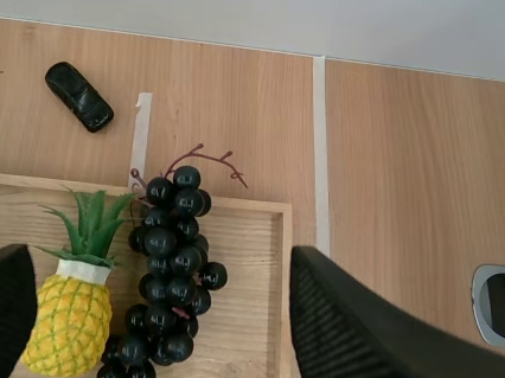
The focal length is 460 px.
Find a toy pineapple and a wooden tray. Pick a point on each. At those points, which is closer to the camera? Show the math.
Toy pineapple: at (70, 333), depth ≈ 29.1 cm
Wooden tray: at (236, 375), depth ≈ 34.9 cm
Depths: 29.1 < 34.9
Closer to the camera: toy pineapple
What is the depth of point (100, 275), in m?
0.317
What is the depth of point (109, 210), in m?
0.330
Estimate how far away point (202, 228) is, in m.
0.379
